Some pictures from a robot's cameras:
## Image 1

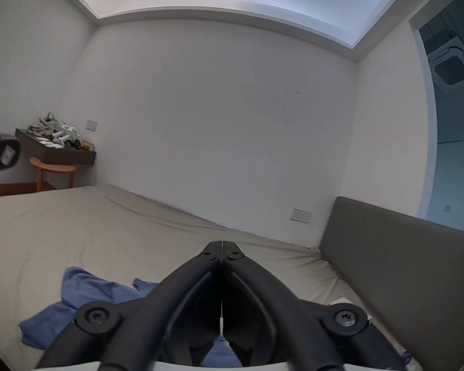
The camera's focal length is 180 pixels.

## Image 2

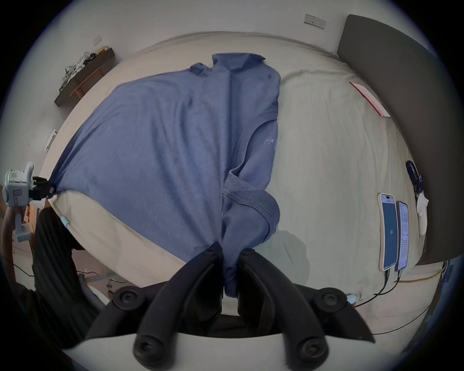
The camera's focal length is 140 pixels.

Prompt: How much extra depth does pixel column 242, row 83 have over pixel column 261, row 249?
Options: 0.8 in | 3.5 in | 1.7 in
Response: 3.5 in

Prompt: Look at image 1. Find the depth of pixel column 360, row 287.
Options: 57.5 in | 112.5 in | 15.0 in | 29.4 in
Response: 29.4 in

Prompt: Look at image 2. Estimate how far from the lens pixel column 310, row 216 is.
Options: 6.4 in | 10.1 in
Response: 6.4 in

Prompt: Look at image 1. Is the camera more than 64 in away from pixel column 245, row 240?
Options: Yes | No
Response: No

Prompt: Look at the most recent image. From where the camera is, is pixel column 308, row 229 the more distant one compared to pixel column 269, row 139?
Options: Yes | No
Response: No

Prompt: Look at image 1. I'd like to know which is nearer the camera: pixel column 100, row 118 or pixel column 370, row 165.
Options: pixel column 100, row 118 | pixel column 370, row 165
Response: pixel column 370, row 165

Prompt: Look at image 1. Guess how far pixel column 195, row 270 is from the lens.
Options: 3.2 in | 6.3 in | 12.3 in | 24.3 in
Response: 3.2 in

